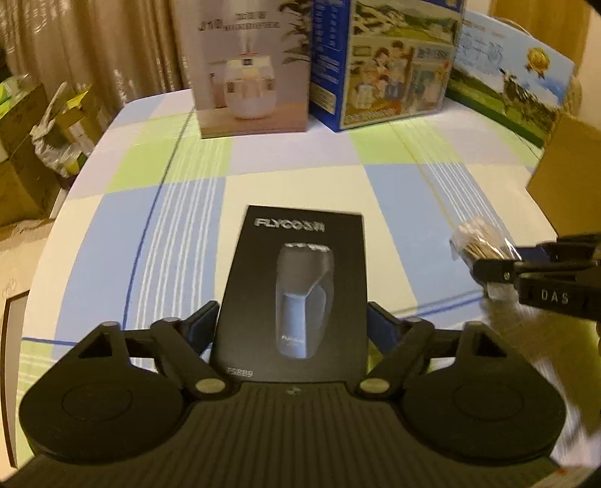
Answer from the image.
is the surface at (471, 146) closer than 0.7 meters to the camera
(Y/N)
Y.

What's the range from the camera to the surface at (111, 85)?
100.8 centimeters.

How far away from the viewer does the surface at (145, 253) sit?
21.6 centimeters.

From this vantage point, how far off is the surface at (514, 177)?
29.7 centimeters.

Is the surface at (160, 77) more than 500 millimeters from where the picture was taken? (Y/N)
Y.

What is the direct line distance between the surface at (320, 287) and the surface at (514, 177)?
35.2 centimeters.

